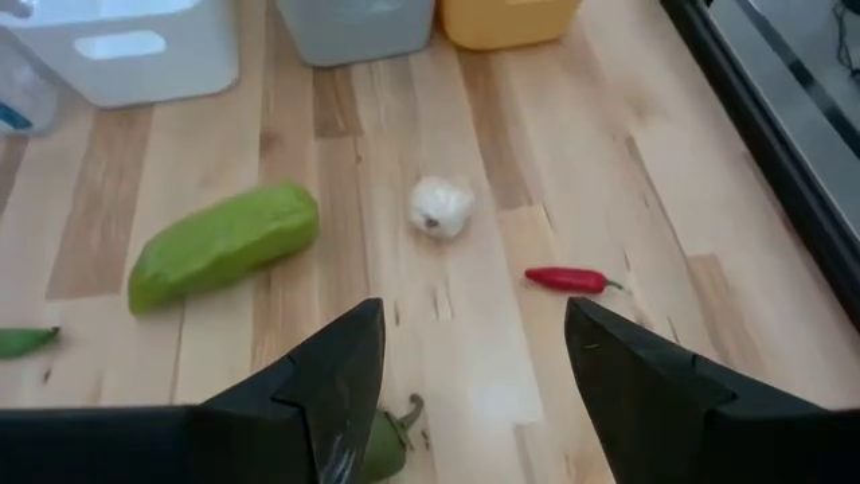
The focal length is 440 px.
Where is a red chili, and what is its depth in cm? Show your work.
Location: (571, 280)
Opposite edges: (524, 275), (624, 286)
Span in pixels = √((624 - 524)² + (286 - 275)²) = 101 px
Actual span ≈ 7.1 cm
Depth = focal length × actual span / span in pixels = 440 × 7.1 / 101 = 30.9 cm
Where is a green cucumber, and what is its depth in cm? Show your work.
Location: (221, 242)
Opposite edges: (127, 285), (316, 203)
Span in pixels = √((316 - 127)² + (285 - 203)²) = 206 px
Actual span ≈ 12.2 cm
Depth = focal length × actual span / span in pixels = 440 × 12.2 / 206 = 26.1 cm
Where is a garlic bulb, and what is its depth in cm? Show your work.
Location: (441, 206)
Opposite edges: (409, 195), (468, 219)
Span in pixels = √((468 - 409)² + (219 - 195)²) = 64 px
Actual span ≈ 4.2 cm
Depth = focal length × actual span / span in pixels = 440 × 4.2 / 64 = 28.9 cm
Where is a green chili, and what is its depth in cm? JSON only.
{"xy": [386, 440], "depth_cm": 22.5}
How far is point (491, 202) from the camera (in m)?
0.329
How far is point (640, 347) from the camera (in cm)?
7.7
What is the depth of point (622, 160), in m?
0.351
